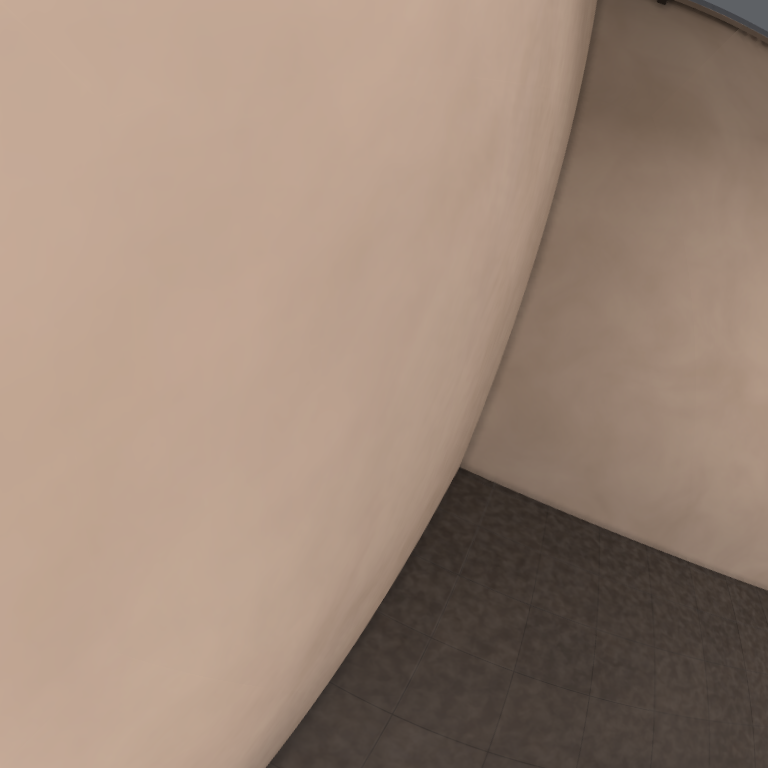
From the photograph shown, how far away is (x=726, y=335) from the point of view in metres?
1.185

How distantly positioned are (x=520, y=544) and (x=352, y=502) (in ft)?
4.744

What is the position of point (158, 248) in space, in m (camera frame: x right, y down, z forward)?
(-0.056, -0.033, 0.083)

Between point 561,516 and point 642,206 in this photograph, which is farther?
point 561,516

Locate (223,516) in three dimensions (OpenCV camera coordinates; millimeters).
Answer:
(-70, 58, 156)

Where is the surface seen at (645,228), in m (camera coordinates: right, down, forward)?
(1.010, -0.601, 1.221)

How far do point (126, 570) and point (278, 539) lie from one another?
12.0 centimetres

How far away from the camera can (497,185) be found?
387mm

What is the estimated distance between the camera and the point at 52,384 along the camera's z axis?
68mm

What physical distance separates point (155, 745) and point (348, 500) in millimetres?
251

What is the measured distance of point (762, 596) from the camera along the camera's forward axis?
1.269 metres

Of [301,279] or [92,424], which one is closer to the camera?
[92,424]

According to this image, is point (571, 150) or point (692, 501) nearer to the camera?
point (571, 150)

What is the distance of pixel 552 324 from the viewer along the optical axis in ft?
4.986

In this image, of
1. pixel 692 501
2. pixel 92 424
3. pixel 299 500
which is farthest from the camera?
pixel 692 501

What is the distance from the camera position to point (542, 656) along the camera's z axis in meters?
1.042

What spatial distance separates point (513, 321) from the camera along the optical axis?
1.508 meters

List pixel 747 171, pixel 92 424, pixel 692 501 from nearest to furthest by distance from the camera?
pixel 92 424
pixel 747 171
pixel 692 501

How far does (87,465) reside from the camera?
0.084 m

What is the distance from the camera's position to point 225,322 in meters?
0.118

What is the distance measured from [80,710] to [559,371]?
172.7cm

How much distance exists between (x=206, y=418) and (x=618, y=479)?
1.911 m

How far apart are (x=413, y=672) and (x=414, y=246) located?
1.180 meters
